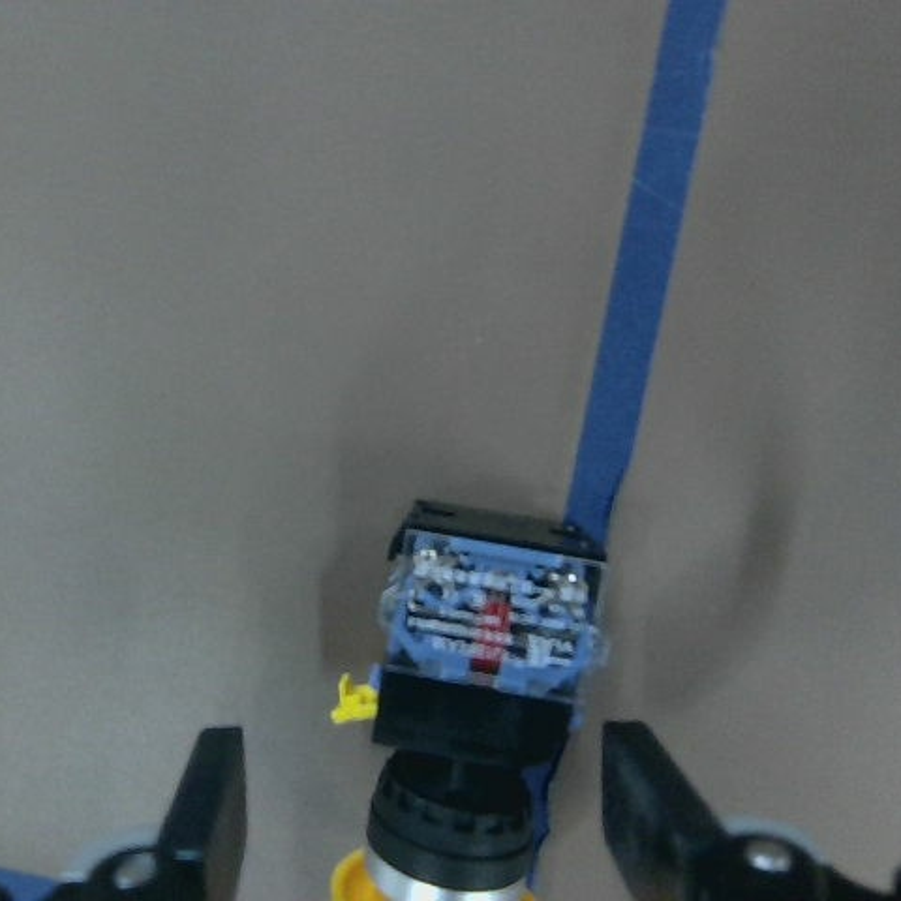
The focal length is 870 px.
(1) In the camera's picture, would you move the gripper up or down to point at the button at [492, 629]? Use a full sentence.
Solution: From the wrist cam's viewpoint, getting the tool on the button at [492, 629] means going up.
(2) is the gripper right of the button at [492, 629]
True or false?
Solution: False
